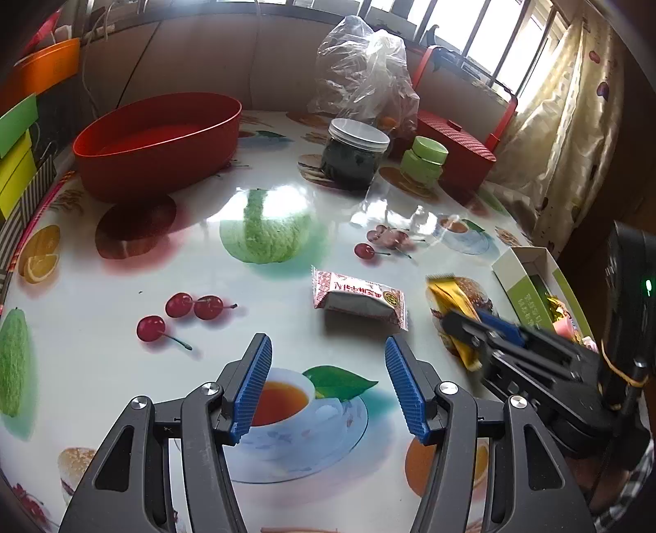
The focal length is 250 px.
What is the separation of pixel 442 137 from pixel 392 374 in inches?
15.23

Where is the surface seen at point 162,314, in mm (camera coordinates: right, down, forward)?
(-104, 25, 135)

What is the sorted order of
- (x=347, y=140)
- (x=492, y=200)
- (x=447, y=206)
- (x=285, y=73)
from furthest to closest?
1. (x=492, y=200)
2. (x=285, y=73)
3. (x=447, y=206)
4. (x=347, y=140)

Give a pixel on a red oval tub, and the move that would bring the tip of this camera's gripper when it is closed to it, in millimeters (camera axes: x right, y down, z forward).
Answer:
(160, 144), offset (-137, -143, 24)

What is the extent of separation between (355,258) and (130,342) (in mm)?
179

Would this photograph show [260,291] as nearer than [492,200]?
Yes

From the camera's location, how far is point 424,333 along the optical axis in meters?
0.178

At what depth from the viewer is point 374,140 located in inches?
9.39

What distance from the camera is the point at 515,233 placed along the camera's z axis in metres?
0.349

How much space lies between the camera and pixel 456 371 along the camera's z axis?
6.46 inches

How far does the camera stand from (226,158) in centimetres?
23.9

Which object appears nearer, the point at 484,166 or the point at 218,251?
the point at 218,251

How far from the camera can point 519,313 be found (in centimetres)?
21.6

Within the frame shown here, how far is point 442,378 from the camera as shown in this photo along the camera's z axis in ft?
0.519

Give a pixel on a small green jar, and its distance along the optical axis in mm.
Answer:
(424,160), 297 mm

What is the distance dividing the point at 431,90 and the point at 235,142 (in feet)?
1.549

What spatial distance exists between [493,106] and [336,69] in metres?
0.541

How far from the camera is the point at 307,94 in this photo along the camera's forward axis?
0.386m

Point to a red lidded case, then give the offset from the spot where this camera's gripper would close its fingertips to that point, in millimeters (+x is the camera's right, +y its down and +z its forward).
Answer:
(455, 152), offset (213, -237, 208)

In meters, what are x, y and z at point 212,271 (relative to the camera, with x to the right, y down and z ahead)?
(-0.079, -0.003, 0.164)

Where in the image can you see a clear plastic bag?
(365, 78)

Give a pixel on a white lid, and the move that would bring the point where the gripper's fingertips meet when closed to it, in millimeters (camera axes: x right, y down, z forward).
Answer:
[358, 133], offset (36, -189, 111)

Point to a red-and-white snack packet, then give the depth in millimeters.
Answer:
[359, 297], 162 millimeters
